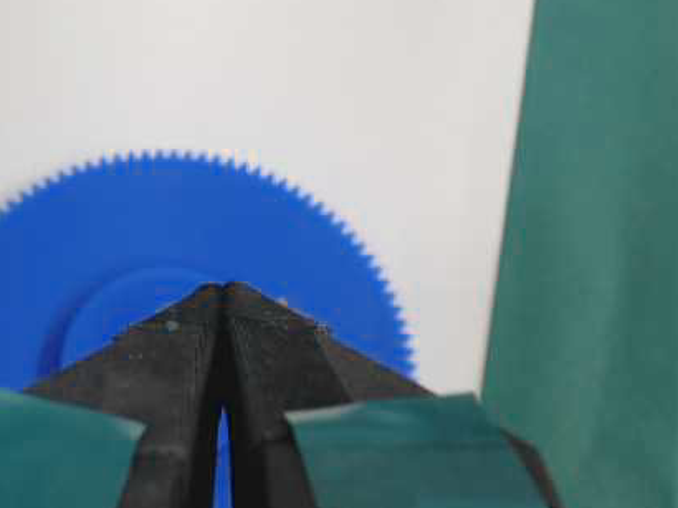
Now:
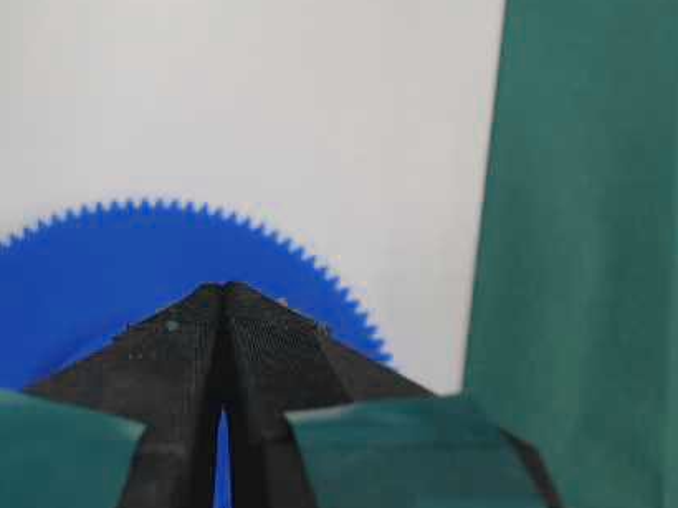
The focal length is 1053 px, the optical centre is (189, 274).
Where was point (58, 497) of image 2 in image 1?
on the gripper
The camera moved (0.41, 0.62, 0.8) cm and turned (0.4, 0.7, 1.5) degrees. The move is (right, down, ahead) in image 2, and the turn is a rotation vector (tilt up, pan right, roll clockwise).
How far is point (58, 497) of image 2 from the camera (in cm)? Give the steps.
In image 1: it moves with the camera, so can't triangulate
Estimated depth ≈ 7.6 cm
